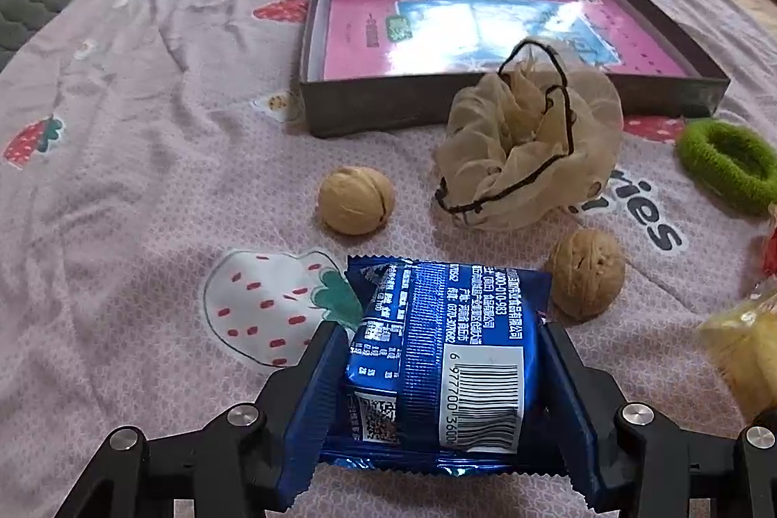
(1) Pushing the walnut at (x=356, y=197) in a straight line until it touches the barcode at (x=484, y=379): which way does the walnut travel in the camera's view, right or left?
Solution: right
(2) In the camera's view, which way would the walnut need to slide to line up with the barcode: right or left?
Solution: right
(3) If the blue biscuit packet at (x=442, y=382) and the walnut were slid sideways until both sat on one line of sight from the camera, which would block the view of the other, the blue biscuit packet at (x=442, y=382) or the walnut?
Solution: the blue biscuit packet
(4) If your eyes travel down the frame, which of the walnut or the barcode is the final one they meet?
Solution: the barcode
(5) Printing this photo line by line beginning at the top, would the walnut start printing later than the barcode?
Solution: no
